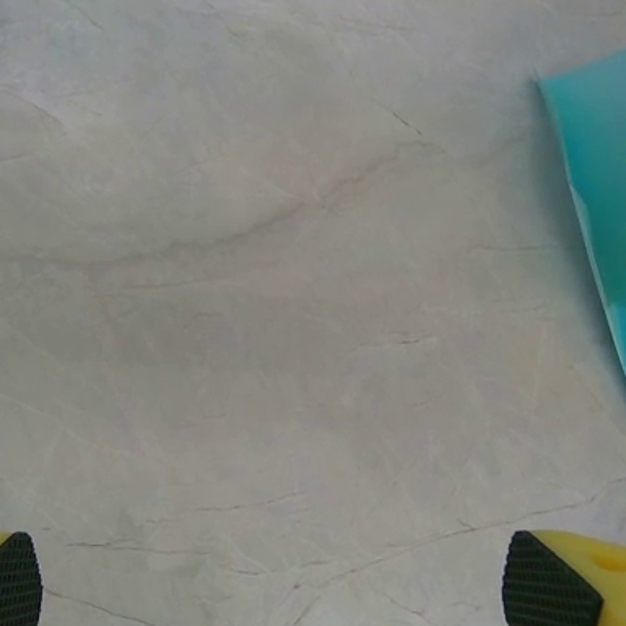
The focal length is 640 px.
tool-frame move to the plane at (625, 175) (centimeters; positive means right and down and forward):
17.8, -0.1, 24.6
